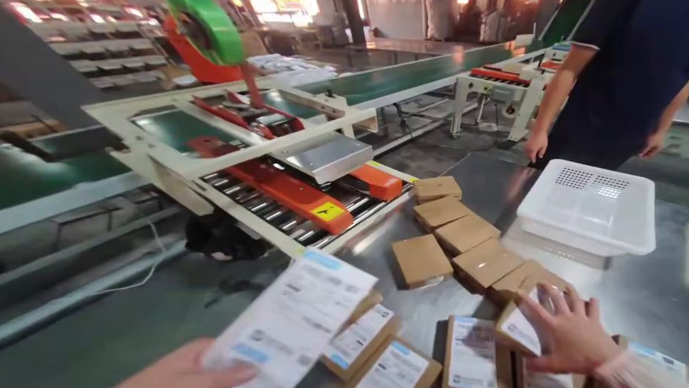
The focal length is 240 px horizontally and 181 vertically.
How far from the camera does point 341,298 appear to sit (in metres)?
0.236

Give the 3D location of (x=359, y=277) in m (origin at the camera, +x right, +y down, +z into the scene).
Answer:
(0.014, 0.106, 0.238)

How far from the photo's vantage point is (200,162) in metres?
0.703

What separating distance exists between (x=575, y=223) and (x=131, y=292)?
6.707ft

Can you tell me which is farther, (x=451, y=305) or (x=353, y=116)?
(x=353, y=116)

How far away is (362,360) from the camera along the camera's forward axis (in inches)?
16.13

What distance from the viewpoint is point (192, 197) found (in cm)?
92.7

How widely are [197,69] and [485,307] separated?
115.63 inches

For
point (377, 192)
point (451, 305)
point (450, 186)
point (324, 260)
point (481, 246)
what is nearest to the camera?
point (324, 260)

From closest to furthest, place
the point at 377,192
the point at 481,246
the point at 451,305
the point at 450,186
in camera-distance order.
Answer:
the point at 451,305 → the point at 481,246 → the point at 450,186 → the point at 377,192

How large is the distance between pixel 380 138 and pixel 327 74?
973 millimetres

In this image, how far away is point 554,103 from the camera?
699 millimetres

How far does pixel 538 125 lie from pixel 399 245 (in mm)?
787

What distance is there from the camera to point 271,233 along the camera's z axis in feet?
2.707

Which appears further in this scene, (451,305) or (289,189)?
(289,189)

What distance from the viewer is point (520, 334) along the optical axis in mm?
279

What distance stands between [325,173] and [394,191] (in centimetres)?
25.2

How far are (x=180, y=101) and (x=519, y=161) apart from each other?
169.6 cm

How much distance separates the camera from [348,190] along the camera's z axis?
96.5 centimetres

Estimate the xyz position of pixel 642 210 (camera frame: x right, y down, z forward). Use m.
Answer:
(0.742, 0.049, 0.406)

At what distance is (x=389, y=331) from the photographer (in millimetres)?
447

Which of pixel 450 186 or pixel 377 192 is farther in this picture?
pixel 377 192

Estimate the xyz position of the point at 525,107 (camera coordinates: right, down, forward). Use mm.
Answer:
(1363, -917, 1609)
